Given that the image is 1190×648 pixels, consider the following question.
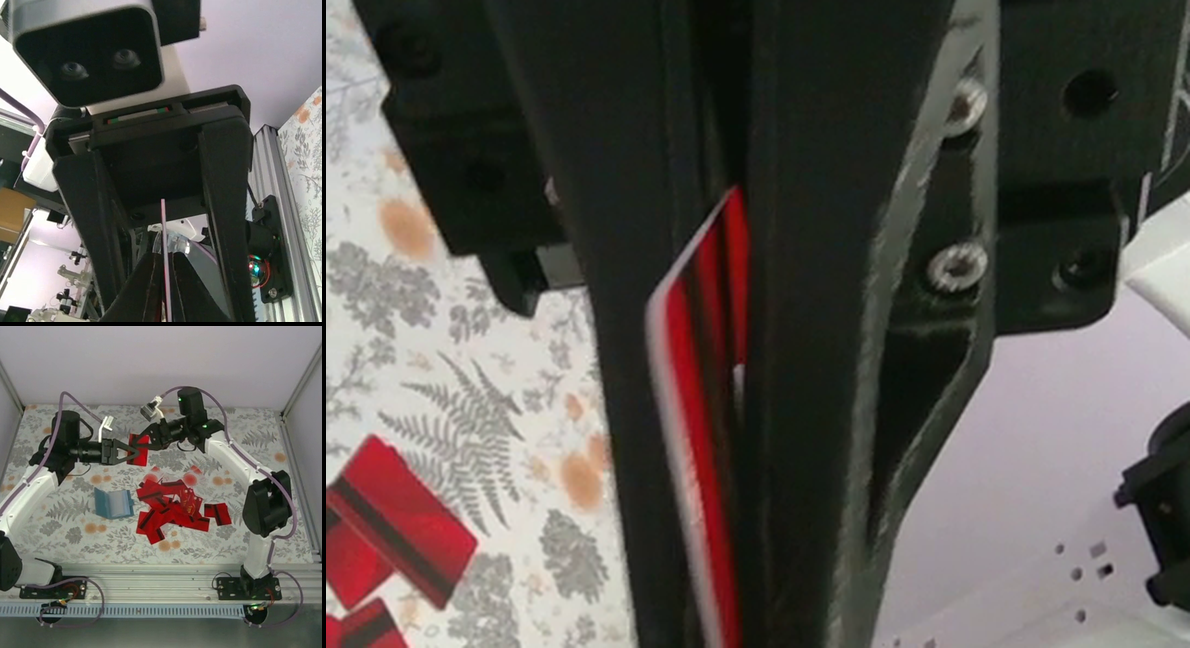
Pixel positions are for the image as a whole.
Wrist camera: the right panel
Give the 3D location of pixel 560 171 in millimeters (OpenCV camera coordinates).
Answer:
(-18, -14, 85)

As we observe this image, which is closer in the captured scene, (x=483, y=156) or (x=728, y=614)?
(x=728, y=614)

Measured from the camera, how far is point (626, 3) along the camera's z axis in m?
0.093

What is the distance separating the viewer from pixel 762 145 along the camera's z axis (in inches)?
3.23

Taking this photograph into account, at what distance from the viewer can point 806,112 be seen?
82mm

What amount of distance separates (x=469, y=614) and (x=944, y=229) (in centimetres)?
44.1

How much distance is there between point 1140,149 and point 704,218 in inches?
2.86

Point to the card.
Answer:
(699, 443)

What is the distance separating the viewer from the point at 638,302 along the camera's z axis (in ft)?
0.253

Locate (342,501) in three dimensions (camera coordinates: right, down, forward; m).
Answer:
(-0.202, 0.086, 0.444)

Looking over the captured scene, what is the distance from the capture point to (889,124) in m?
0.082

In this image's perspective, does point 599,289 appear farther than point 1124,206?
No

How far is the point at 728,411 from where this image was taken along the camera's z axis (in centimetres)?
7.3

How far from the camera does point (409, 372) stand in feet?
1.722

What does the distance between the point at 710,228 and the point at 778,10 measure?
0.074ft

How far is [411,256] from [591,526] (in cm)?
20.5

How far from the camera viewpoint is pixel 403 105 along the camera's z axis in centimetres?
11.8

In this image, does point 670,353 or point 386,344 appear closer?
point 670,353
